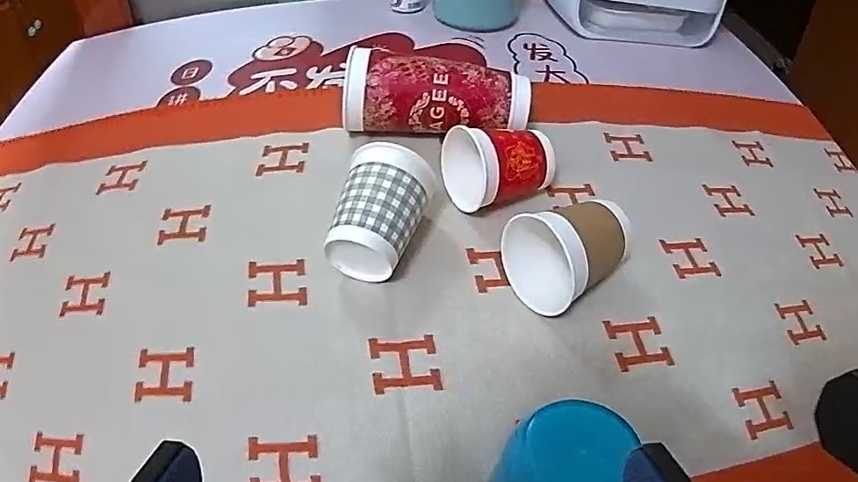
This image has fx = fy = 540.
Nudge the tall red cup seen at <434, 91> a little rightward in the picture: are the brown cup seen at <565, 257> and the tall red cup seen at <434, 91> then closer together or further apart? closer together
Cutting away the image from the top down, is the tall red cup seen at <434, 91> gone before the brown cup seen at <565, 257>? yes
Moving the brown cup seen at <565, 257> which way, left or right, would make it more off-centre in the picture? right
